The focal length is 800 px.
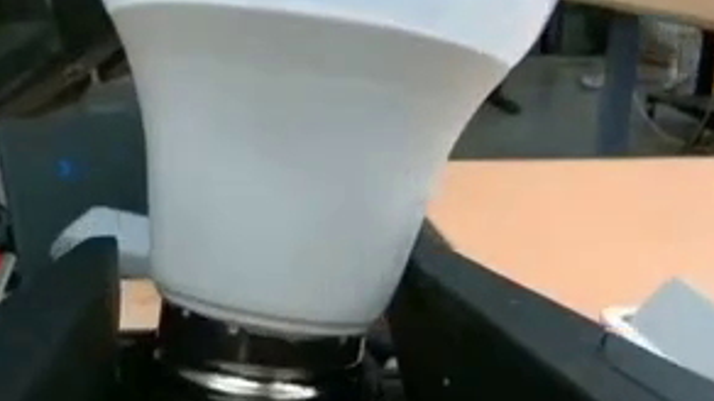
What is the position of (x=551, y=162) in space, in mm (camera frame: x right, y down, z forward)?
(211, -45, 944)

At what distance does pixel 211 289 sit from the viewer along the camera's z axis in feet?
0.304

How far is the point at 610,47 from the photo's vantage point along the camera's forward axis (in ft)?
11.134

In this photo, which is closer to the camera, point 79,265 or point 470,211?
point 79,265

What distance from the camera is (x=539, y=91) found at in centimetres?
416.4

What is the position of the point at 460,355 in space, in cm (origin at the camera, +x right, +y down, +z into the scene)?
(1.1, 1.6, 9.0)

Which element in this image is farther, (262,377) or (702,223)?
(702,223)

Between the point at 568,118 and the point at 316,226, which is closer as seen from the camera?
the point at 316,226

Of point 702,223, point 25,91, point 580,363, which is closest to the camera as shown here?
point 580,363

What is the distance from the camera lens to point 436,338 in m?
0.096

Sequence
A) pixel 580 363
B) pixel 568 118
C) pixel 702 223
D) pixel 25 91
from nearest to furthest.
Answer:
pixel 580 363
pixel 25 91
pixel 702 223
pixel 568 118

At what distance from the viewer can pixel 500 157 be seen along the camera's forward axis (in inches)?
133.20

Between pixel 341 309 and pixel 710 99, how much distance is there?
3923 millimetres

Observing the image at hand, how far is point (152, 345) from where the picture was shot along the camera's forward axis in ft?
0.322

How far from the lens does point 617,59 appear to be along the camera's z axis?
11.101ft

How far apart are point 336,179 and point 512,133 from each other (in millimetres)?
3623

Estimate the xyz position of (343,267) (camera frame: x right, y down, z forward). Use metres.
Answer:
(-0.002, 0.008, 0.095)

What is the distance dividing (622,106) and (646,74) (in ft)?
2.038

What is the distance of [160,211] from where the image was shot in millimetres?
95

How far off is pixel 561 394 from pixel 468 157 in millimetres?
3336

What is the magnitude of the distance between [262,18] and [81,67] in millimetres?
88

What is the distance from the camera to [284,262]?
92mm
